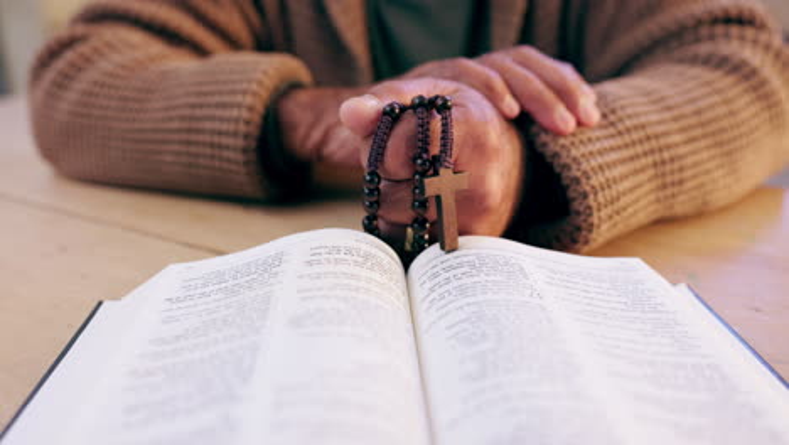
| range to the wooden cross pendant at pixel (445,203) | 411mm. |
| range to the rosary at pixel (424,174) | 408mm. |
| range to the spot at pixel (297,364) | 315mm. |
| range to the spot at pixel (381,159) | 416mm. |
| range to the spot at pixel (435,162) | 410mm. |
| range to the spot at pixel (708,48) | 596mm. |
